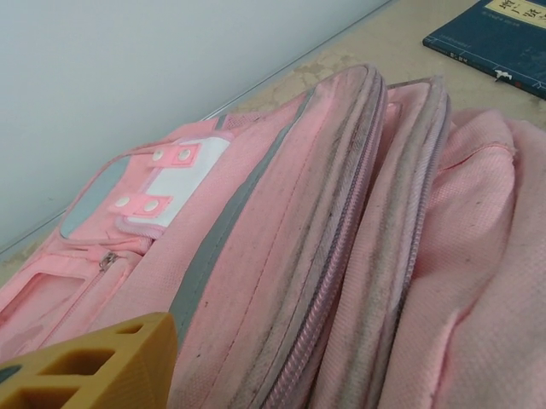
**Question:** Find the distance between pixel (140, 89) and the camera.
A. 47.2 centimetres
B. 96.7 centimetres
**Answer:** A.

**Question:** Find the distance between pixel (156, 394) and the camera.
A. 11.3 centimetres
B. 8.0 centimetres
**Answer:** B.

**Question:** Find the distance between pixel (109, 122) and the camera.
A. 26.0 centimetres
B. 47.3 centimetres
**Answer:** B.

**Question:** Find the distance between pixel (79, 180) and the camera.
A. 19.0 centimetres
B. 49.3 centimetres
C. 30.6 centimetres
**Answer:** B.

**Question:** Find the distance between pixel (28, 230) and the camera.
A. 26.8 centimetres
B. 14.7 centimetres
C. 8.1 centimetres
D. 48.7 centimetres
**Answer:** D.

